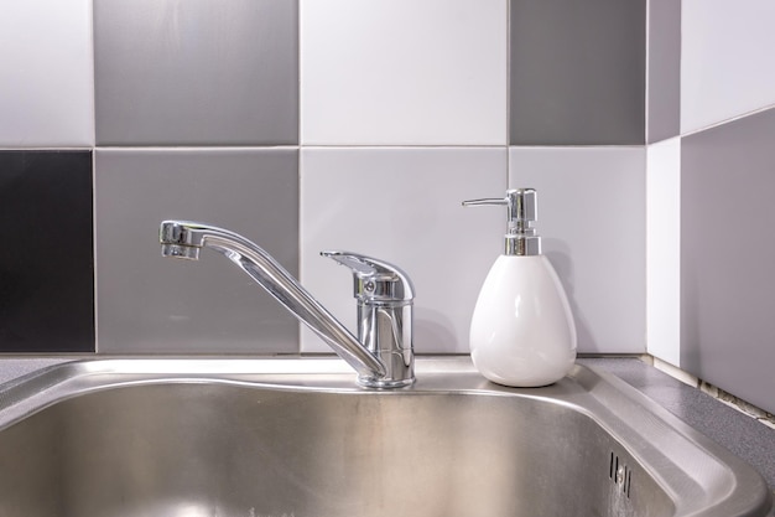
[request] Does the white soap dispenser stretch wider than 20 cm?
[reply] No.
[request] Which would be longer on a tape measure, the faucet spout or the white soap dispenser? Reply in plain English.
[reply] The faucet spout, by longest dimension.
